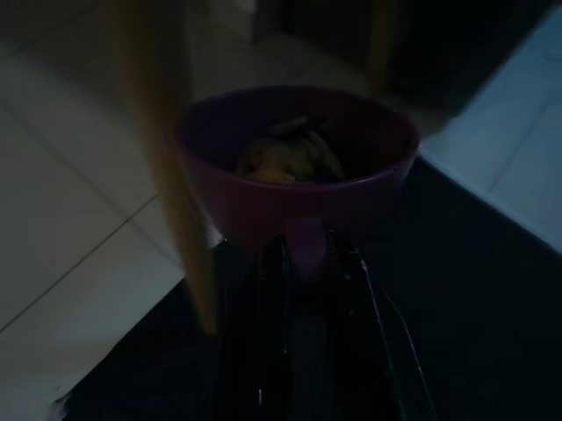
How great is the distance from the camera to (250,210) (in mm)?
111

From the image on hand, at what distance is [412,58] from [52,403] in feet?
3.212

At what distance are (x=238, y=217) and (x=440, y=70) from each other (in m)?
0.864

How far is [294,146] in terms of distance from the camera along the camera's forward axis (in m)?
0.159

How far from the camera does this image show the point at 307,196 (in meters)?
0.103

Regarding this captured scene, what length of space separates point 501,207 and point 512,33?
39.1cm

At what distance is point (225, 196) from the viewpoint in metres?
0.114

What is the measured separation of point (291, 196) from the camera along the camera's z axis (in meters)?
0.102

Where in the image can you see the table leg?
(168, 167)

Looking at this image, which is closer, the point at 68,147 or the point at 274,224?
the point at 274,224

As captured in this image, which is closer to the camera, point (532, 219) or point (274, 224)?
point (274, 224)

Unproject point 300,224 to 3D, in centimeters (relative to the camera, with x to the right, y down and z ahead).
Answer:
(0.5, 0.5, 10.5)

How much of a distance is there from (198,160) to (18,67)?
3.726 feet

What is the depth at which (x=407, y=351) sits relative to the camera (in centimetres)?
6.7

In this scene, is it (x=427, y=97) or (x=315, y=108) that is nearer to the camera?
(x=315, y=108)

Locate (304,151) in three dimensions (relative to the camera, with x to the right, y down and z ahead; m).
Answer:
(0.009, -0.025, 0.155)

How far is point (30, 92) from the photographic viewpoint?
2.999 feet

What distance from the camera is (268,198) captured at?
104 mm
